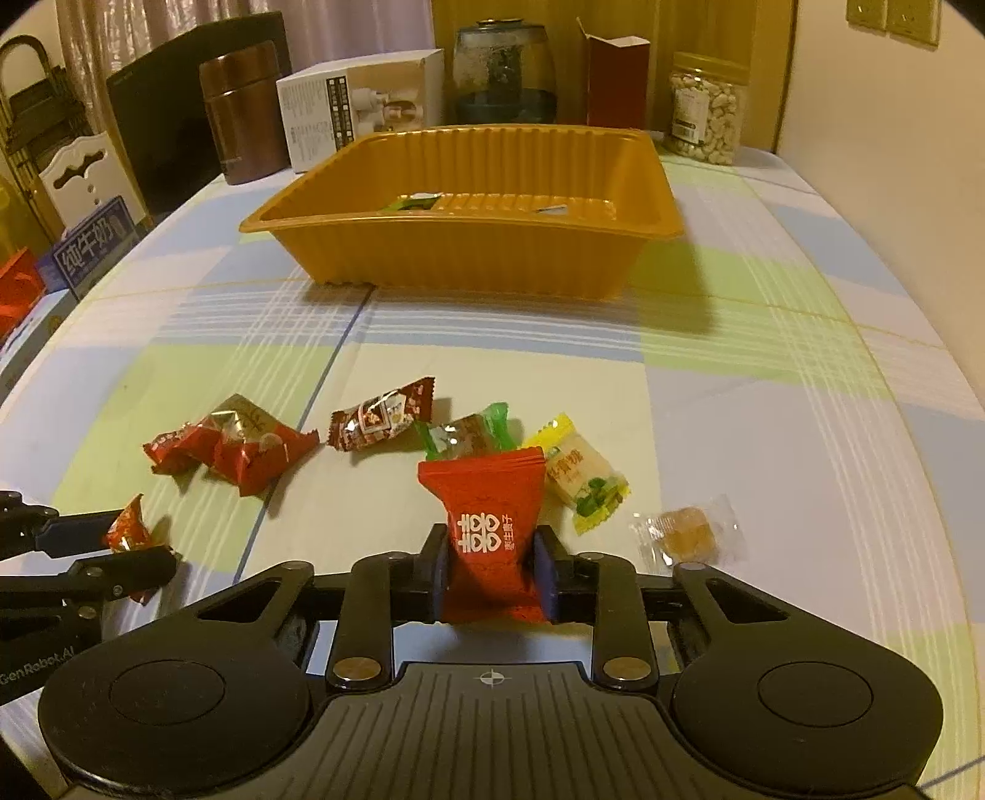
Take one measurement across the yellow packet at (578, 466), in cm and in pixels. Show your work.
True size ≈ 4.6 cm
Edges: (552, 421), (608, 518)
Size in pixels = √((608 − 552)² + (518 − 421)²) = 112 px
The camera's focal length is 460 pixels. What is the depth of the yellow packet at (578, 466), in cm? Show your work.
Depth = focal length × true size ÷ size in pixels = 460 × 4.6 ÷ 112 = 18.9 cm
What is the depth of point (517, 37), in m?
0.367
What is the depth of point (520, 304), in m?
0.270
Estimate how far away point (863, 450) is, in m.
0.186
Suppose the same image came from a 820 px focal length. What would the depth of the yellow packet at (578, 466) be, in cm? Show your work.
Depth = focal length × true size ÷ size in pixels = 820 × 4.6 ÷ 112 = 33.7 cm
